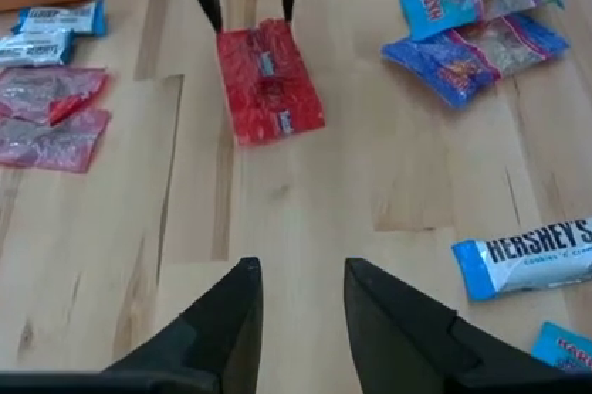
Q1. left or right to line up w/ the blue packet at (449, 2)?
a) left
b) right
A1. b

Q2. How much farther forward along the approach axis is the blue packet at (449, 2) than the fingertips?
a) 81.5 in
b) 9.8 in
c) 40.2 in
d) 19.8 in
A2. b

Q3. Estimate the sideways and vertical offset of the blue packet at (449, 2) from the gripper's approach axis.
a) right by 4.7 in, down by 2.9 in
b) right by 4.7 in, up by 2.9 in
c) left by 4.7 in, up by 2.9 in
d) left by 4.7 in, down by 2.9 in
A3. b

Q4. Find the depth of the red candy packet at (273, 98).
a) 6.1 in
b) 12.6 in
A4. b

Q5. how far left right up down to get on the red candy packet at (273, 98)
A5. Left by 0.1 in, up by 0.4 in

